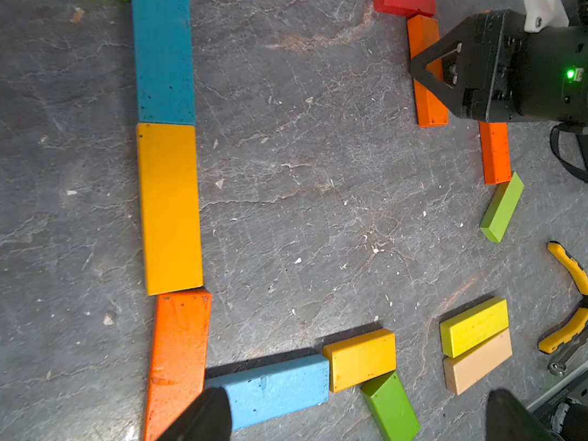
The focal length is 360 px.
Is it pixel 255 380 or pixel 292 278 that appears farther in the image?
pixel 292 278

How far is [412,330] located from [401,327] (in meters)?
0.01

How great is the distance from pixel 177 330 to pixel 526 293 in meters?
0.38

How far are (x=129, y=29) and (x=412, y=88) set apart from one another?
8.66 inches

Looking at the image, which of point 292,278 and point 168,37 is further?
point 292,278

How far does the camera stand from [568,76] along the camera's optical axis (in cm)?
19.5

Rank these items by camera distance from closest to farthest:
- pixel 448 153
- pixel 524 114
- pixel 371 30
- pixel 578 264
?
pixel 524 114, pixel 371 30, pixel 448 153, pixel 578 264

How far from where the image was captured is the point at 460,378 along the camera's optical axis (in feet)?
1.07

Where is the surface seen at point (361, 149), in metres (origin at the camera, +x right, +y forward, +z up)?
(0.057, 0.291, 0.055)

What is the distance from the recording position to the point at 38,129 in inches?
8.23

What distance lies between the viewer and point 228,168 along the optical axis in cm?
24.8

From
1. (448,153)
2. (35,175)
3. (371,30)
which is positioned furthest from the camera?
(448,153)

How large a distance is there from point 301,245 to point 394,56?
6.94 inches

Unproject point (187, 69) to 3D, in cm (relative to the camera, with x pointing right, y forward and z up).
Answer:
(-6.0, 22.3, 8.3)

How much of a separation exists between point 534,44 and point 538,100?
3.5 centimetres

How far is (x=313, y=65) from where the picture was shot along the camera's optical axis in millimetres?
272

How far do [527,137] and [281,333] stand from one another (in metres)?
0.35

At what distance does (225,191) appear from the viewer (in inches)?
9.76

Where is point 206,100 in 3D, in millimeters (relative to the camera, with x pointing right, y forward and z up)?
(-54, 241, 72)

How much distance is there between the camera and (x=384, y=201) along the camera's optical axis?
0.30m

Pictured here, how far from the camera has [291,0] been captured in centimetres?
26.4

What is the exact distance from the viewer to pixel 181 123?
0.22m

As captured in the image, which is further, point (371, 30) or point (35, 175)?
point (371, 30)
